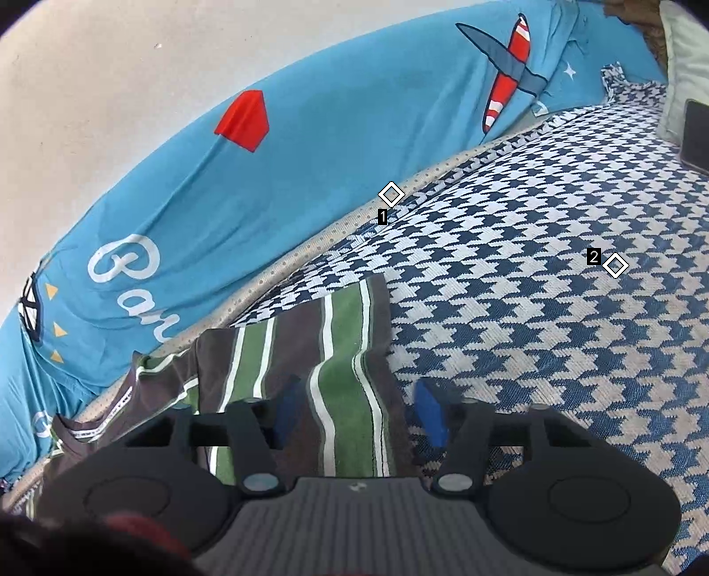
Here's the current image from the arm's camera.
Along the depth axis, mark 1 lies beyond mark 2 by 14.2 cm.
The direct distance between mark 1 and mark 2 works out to 20.5 cm.
